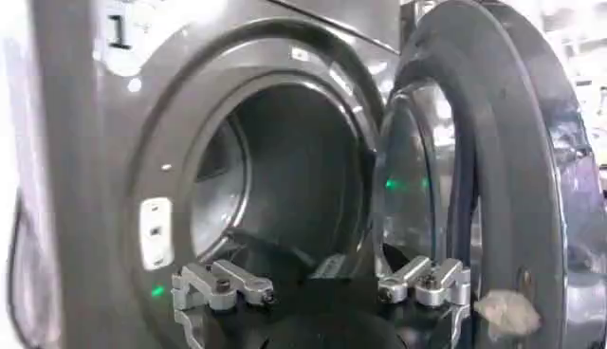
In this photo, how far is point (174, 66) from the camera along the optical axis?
0.383 meters

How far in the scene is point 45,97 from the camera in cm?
31.2

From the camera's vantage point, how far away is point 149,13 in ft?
1.182

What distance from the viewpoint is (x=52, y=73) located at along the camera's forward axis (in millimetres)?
313
